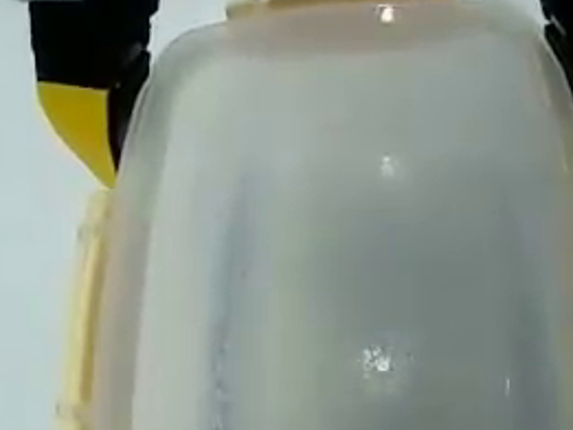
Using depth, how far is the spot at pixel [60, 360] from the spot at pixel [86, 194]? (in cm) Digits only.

7.6

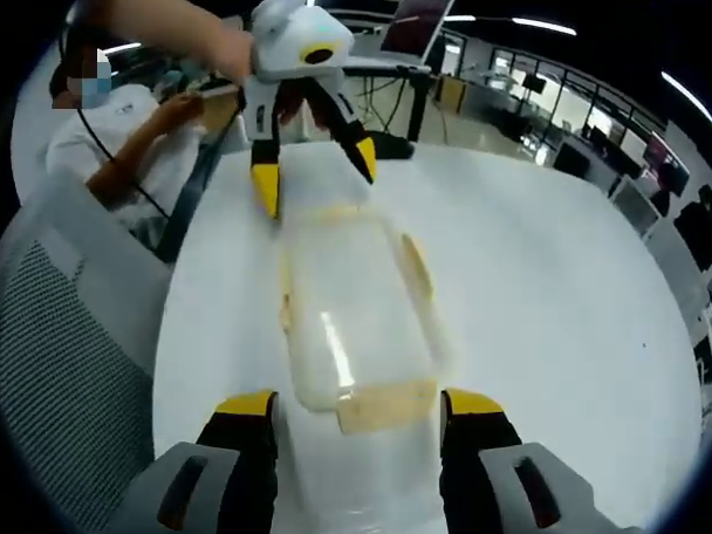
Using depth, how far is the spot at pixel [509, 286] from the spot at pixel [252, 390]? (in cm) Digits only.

24.7

